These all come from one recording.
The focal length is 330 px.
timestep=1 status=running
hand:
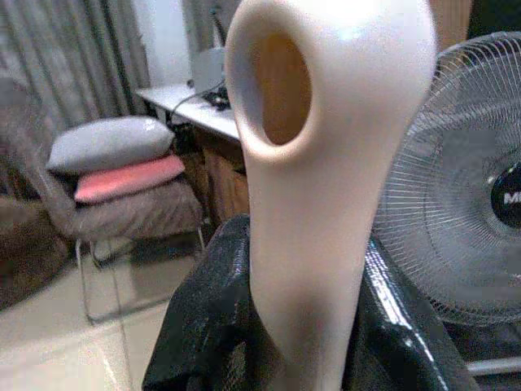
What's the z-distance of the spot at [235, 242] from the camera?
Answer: approximately 2.7 in
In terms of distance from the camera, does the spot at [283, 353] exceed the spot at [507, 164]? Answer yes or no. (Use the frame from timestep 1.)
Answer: no
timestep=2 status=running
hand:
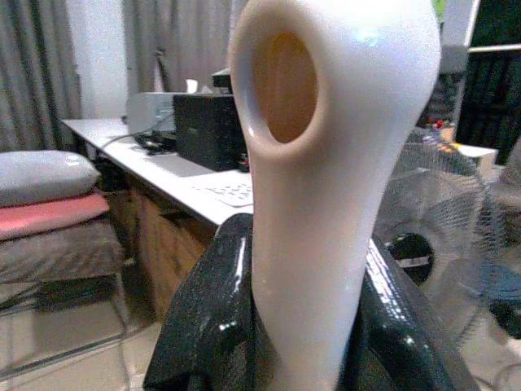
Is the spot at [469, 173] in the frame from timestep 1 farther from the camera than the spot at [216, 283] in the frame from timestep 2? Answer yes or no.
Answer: yes
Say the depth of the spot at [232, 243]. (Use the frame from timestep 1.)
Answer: approximately 2.7 in
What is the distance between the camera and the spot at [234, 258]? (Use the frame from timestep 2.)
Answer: approximately 2.7 in
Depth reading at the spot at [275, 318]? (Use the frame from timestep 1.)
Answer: approximately 2.4 in
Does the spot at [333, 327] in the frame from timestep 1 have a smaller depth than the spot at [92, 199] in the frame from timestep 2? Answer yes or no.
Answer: yes
